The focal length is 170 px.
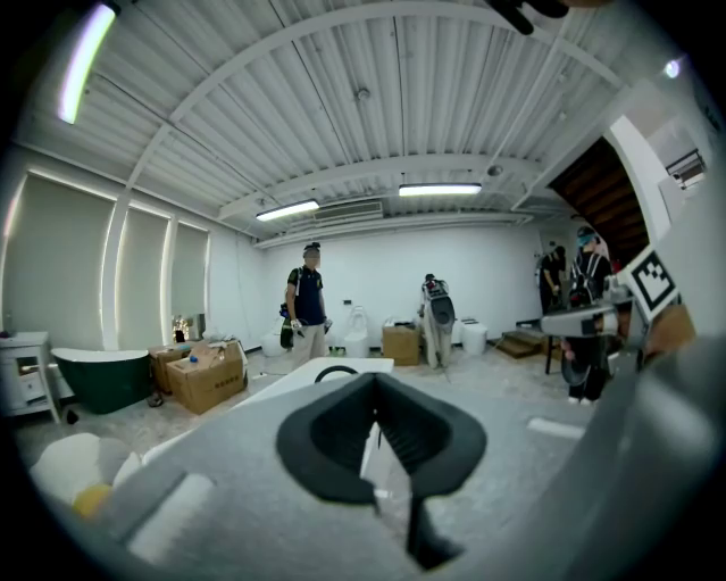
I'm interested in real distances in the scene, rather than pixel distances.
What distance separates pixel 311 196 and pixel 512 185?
3.201 m

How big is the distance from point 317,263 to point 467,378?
2.194m

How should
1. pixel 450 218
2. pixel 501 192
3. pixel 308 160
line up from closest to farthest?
pixel 308 160
pixel 501 192
pixel 450 218

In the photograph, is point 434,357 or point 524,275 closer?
point 434,357

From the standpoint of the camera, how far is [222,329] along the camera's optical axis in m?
2.552

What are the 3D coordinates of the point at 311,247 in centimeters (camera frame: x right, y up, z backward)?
(-54.2, 45.7, -175.0)

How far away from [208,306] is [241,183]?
2035 millimetres

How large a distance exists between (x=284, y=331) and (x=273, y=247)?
8.600 ft

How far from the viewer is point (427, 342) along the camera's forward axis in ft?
7.215

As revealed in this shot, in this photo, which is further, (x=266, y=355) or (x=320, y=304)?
(x=266, y=355)

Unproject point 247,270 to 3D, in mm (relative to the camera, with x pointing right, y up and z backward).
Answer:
(-2394, 419, -3165)

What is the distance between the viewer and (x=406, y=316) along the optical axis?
10.059 feet

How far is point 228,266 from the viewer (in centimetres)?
276.5

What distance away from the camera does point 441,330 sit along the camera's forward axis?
207.4 centimetres

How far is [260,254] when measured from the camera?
350.9 centimetres

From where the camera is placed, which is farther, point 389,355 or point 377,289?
point 377,289

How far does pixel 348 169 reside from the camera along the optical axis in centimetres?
182.7

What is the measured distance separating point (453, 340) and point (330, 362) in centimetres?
245.0

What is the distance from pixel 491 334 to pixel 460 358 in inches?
42.48

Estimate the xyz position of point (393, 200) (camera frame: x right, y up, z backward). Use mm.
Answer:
(517, 1534, -2699)

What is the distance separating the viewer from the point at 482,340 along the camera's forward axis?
2.320 metres

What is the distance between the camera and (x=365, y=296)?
10.569 ft

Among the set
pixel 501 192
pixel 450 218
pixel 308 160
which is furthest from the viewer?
pixel 450 218
